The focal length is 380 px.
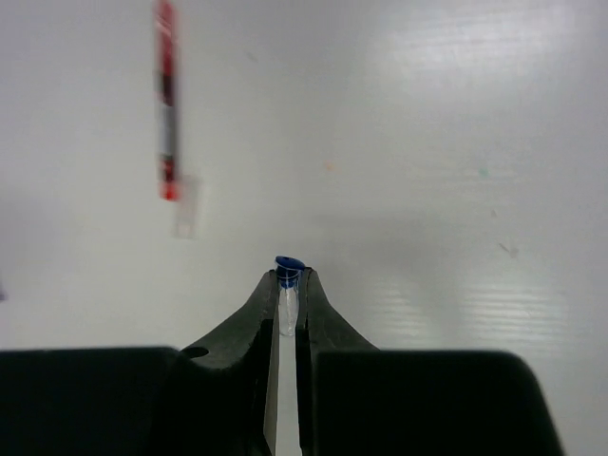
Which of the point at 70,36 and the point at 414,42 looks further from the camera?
the point at 70,36

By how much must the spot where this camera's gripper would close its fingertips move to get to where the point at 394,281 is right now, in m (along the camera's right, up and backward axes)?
(0.058, -0.011, -0.073)

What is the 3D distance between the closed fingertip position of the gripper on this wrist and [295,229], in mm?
84

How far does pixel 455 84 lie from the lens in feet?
0.629

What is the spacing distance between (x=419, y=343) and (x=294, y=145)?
0.140 metres

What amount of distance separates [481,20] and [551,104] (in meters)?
0.054

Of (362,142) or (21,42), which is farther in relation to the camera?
(21,42)

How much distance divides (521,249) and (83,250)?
29.0cm

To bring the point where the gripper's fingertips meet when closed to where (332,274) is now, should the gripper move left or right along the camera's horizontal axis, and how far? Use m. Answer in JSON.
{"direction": "right", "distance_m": 0.021}

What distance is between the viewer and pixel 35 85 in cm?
25.4

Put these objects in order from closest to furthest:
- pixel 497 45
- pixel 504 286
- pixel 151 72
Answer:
pixel 497 45 < pixel 504 286 < pixel 151 72

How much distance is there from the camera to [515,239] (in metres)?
0.200

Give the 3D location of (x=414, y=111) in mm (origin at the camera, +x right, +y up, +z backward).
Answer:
(58, 63, -199)

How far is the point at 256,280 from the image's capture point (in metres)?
0.245

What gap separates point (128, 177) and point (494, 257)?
0.234m

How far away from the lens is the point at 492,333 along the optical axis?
0.702 ft

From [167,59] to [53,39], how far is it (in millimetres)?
87

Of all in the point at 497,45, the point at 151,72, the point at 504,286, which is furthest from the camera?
the point at 151,72

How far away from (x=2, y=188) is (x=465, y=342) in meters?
0.345

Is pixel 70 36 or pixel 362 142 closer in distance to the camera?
pixel 362 142

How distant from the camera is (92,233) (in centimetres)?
27.0

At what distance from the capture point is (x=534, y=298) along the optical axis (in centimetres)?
20.4

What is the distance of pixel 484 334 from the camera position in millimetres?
215

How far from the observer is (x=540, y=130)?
0.613ft

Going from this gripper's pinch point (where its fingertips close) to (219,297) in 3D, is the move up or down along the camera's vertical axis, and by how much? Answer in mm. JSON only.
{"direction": "down", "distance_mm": 26}

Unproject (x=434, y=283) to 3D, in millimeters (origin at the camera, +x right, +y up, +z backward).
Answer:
(74, -31, -216)

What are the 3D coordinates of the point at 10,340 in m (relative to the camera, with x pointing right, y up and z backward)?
(-0.251, -0.093, -0.316)
